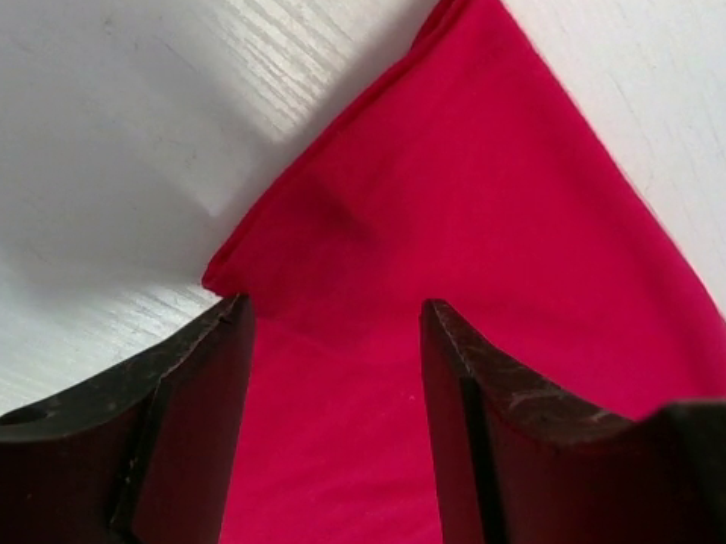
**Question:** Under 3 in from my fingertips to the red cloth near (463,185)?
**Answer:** yes

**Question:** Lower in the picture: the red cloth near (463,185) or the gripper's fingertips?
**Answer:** the gripper's fingertips

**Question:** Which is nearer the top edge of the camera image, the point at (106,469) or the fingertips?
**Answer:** the fingertips

